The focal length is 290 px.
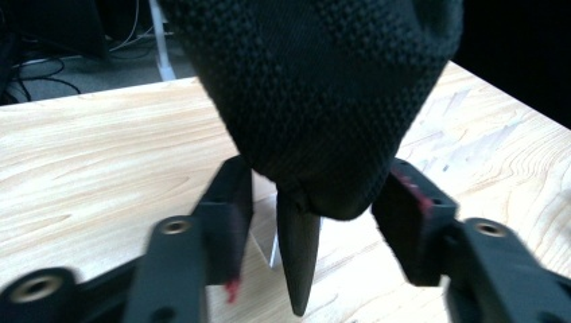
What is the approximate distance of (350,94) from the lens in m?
0.053

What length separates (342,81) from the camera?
0.052 m

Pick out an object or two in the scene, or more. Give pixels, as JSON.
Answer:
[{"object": "black strap", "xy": [296, 256]}]
